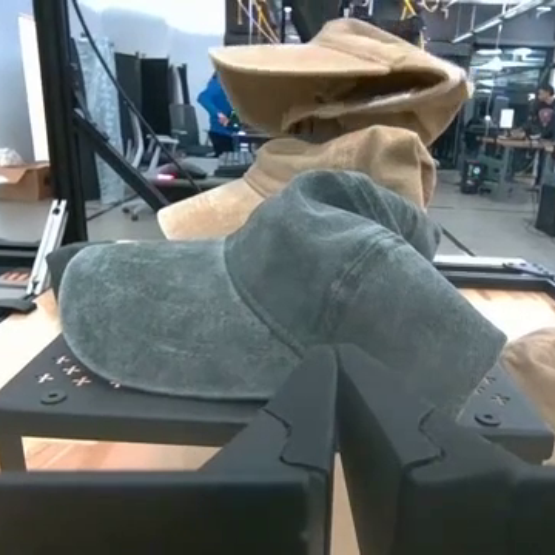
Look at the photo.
The approach-axis offset between the TCP and the tan cap at [341, 84] is 258 millimeters.
To line up with the tan hat at [381, 151], the gripper must shift right.
Aligning the TCP with the grey hat at [196, 316] requires a shift to the left.
The axial distance from the jaws to the tan hat at [381, 151] is 219 millimeters.
To point straight at the tan hat at [381, 151], the robot's hand shifts in its camera picture up.
